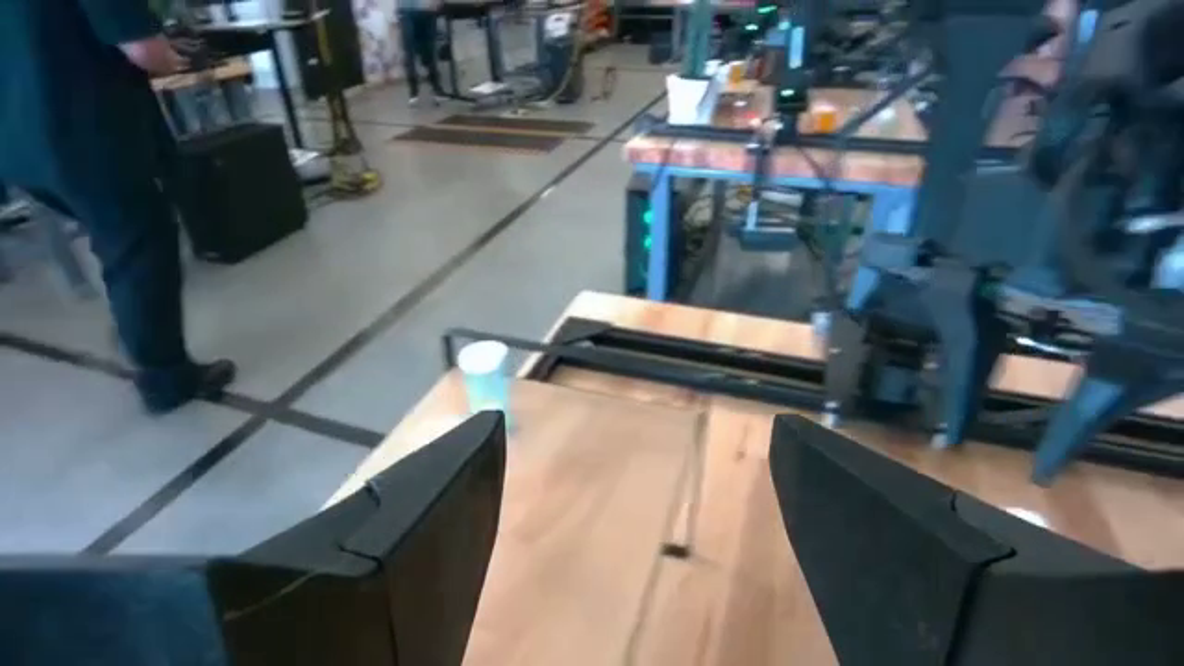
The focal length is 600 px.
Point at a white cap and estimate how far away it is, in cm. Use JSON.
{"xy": [483, 354], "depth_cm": 38.0}
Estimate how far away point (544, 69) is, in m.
5.493
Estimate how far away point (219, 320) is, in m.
2.531
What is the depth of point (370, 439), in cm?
187.8
